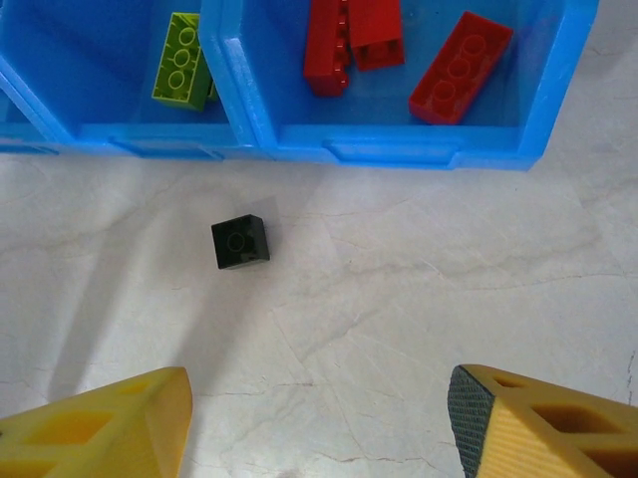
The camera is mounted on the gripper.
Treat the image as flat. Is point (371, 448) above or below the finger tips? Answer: Point (371, 448) appears below the finger tips in the image.
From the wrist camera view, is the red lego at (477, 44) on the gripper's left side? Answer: No
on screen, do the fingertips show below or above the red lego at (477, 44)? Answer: The fingertips appear below the red lego at (477, 44) in the photo.
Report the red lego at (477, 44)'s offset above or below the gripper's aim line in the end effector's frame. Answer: The gripper should go 7.5 centimetres up.
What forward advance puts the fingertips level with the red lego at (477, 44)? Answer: Estimated 19.3 centimetres.
